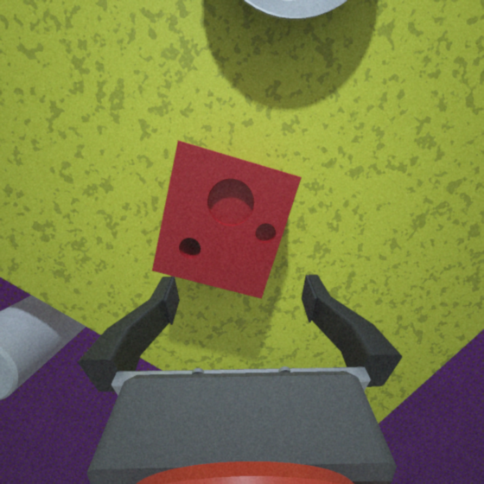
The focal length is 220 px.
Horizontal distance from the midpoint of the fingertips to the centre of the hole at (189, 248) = 0.043 metres
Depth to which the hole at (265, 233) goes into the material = 0.009 metres
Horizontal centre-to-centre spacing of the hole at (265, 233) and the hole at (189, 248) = 0.062 metres
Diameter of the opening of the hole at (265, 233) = 0.016 metres
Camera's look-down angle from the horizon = 76 deg
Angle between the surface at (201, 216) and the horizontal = 0 deg
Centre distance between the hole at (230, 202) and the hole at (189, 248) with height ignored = 0.049 metres
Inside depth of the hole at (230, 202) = 0.008 metres
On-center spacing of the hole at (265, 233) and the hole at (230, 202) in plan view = 0.036 metres
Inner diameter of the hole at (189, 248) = 0.018 metres
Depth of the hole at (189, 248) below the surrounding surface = 0.035 metres
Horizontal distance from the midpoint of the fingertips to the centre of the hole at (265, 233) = 0.034 metres
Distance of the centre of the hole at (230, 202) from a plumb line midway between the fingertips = 0.052 metres
